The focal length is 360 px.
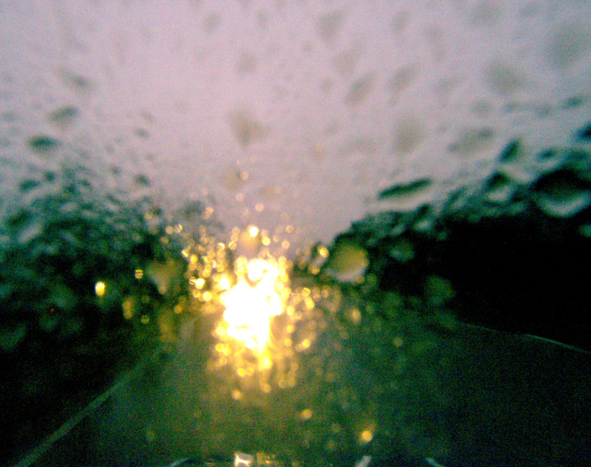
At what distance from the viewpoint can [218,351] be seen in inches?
293

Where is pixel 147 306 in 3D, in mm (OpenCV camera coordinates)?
(-9169, 4458, 20820)

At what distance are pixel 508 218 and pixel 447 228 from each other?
232 inches

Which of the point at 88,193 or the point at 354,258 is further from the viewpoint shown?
the point at 354,258

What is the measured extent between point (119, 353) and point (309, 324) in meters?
6.17

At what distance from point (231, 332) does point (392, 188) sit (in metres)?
21.4

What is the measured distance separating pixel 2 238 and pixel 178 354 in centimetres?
1029

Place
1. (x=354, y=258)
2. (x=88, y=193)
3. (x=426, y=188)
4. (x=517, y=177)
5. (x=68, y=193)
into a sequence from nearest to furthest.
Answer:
(x=68, y=193) → (x=88, y=193) → (x=517, y=177) → (x=426, y=188) → (x=354, y=258)

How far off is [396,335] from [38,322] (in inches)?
404

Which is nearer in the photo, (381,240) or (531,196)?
(531,196)

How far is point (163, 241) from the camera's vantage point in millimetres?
28056

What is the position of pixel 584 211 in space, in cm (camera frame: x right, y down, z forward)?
(986, -62, 1425)

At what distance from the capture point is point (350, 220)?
123ft

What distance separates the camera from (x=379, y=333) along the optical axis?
31.2 feet

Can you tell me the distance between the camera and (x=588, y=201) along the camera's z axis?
43.9 feet

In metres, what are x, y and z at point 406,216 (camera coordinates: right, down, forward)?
(7.64, -1.03, 27.40)

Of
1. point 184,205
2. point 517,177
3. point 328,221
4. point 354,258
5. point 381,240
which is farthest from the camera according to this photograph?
point 184,205

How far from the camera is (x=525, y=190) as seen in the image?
19.3 meters

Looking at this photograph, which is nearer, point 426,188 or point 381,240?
point 426,188

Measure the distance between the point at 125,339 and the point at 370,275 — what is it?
27486 millimetres

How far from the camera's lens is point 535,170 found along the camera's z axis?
18.7 m

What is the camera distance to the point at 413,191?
92.2ft

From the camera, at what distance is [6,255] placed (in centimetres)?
1222
